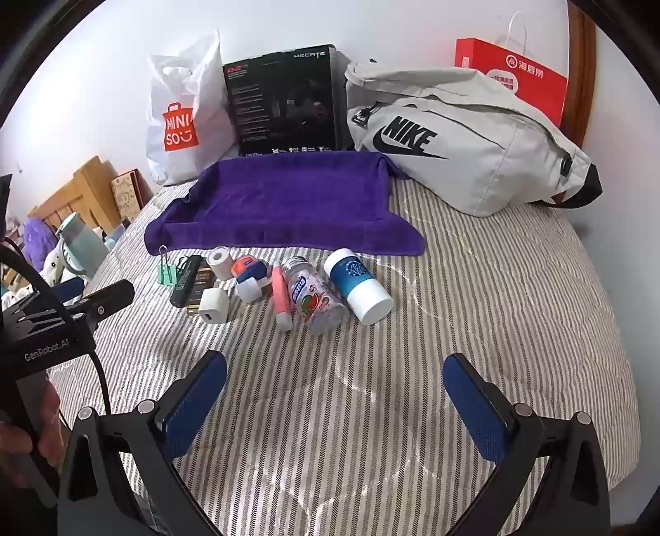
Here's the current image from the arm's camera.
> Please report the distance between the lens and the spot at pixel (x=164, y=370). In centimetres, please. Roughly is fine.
approximately 21 cm
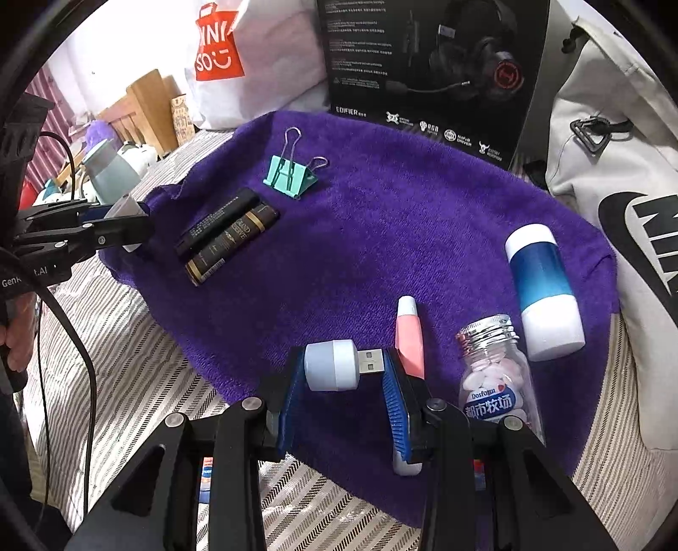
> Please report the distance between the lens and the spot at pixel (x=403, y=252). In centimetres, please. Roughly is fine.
approximately 16 cm
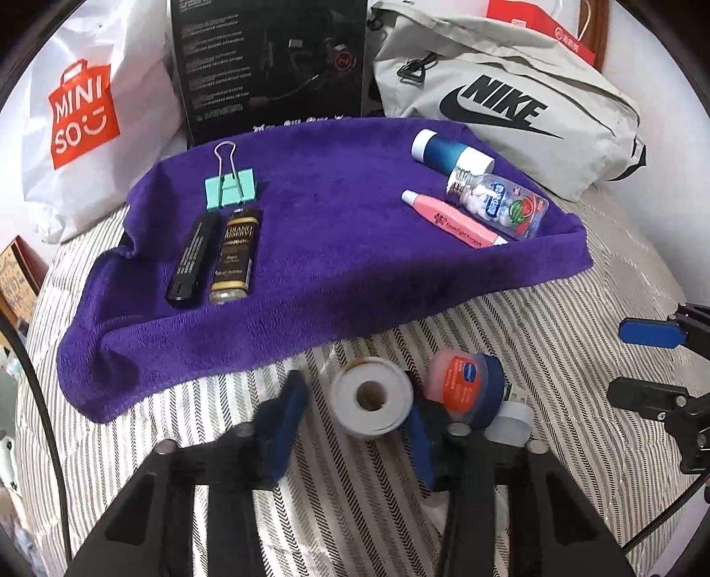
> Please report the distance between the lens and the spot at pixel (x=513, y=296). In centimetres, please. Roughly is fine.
approximately 16 cm
